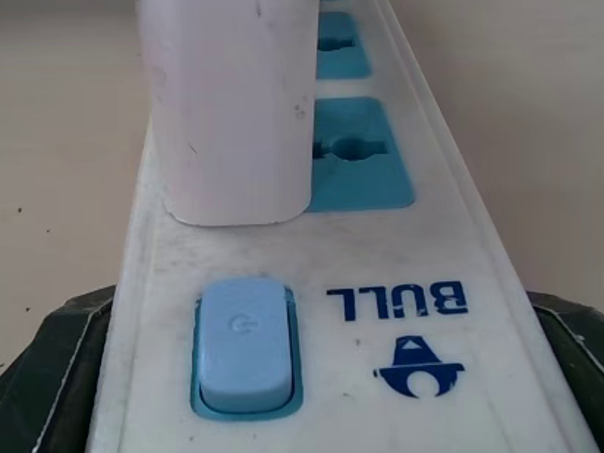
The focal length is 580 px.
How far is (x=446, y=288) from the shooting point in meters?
0.080

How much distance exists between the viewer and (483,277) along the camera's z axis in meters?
0.081

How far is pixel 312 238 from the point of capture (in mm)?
87

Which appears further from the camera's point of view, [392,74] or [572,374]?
[392,74]

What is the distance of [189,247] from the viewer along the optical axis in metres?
0.086

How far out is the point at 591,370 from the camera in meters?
0.071

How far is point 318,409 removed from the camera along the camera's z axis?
0.067m

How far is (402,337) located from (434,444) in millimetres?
14

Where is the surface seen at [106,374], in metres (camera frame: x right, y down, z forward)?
(-0.024, 0.018, 0.068)

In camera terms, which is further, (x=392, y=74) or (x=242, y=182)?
(x=392, y=74)

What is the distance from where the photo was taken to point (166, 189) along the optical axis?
0.089 meters

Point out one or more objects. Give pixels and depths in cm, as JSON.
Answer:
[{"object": "power strip", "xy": [431, 337], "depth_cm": 7.4}, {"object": "charger", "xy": [227, 59], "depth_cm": 7.6}, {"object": "blue switch", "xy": [244, 343], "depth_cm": 6.9}]

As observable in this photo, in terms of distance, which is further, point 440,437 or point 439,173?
point 439,173

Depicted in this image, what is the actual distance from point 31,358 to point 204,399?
23 millimetres

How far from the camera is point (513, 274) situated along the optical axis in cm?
8.1

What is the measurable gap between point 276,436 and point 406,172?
0.171ft

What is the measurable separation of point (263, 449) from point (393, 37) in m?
0.107

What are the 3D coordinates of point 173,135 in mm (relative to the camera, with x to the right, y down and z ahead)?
(-18, -13, 82)
